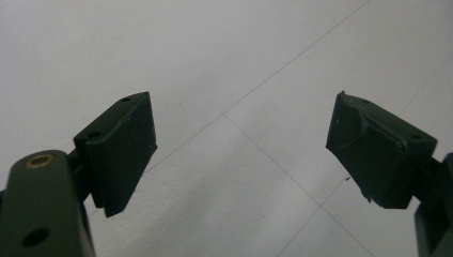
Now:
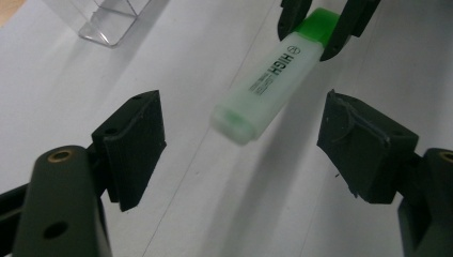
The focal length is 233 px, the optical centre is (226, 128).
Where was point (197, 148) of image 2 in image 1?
[311, 43]
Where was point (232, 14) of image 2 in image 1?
out of view
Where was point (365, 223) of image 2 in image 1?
[443, 133]
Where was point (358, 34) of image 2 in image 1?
moved
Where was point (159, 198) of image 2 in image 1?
[271, 63]
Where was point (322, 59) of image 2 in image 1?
moved
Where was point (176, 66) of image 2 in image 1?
out of view
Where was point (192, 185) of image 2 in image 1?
[302, 64]
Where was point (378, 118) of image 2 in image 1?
on the gripper
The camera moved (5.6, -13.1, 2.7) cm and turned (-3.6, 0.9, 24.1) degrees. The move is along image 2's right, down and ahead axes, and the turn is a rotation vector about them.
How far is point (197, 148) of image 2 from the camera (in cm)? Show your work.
Same point in image 1: (311, 43)
Lens distortion: small
With the camera's turn undone = (311, 43) rotated by (3.6, -0.9, -24.1) degrees = (263, -1)
Shift in y = -1 - 148 = -149 px
Pixels from centre = -1 - 128 = -129 px
Depth = (focal length · move down - pixels from centre · move ahead) / shift = (233 · (-13.1) - (-129) · 2.7) / (-149) = (-3052.3 - (-348.3)) / (-149) = -2704 / (-149) = 18.1 cm
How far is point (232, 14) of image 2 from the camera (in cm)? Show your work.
Same point in image 1: out of view, so can't triangulate
Estimated depth ≈ 22.6 cm
